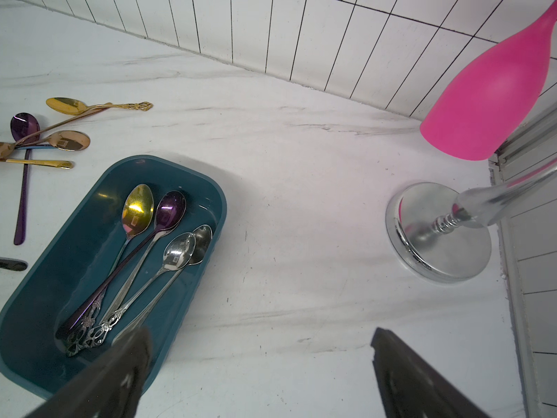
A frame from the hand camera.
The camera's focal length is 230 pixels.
1. If a detector's box slid from the silver spoon at (201, 232) onto the handle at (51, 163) by mistake, did it slide left or right?
left
2. To approach the handle from the side away from the silver spoon at (201, 232), do I come in from the right or left, in the camera view?
left
3. Nudging the purple spoon at (171, 208) sideways with fingers on its right side in the camera's view: away from the gripper or toward the gripper?
away from the gripper
4. With scissors working up from the picture's bottom, which of the silver spoon at (201, 232) or the handle do they reach first?
the silver spoon
